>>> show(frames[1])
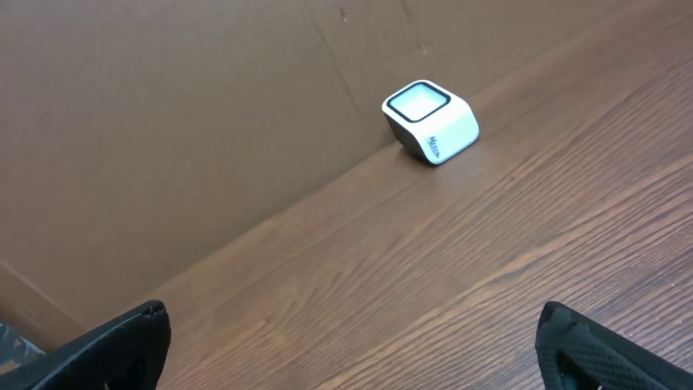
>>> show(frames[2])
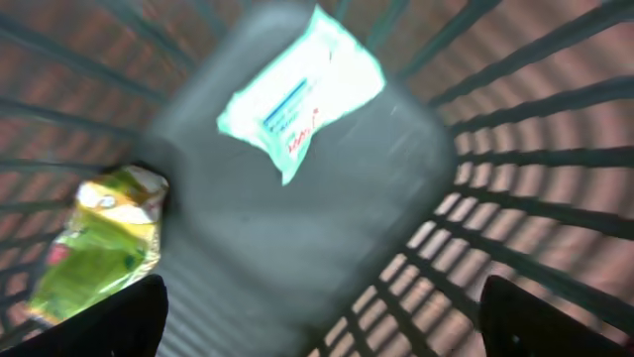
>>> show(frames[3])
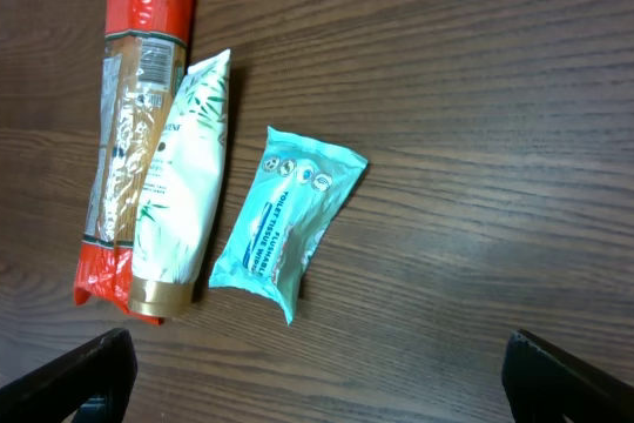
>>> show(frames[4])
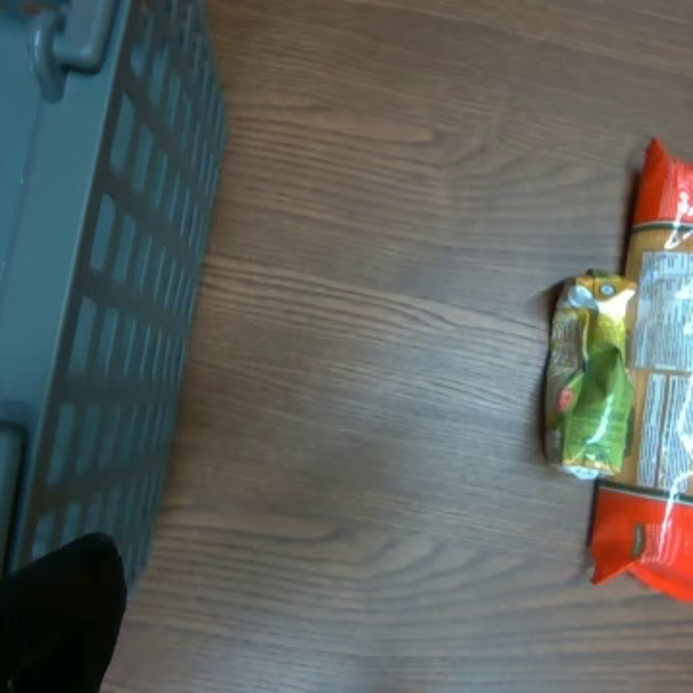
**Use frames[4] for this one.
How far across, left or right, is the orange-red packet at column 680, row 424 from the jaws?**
The off-center distance of the orange-red packet at column 680, row 424 from the gripper centerline is 156 millimeters right.

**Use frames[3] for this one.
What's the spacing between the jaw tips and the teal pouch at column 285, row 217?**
Distance from the claw tips to the teal pouch at column 285, row 217 is estimated at 172 millimeters.

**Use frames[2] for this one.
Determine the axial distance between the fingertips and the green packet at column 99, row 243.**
The fingertips would come level with the green packet at column 99, row 243 after a forward move of 129 millimeters.

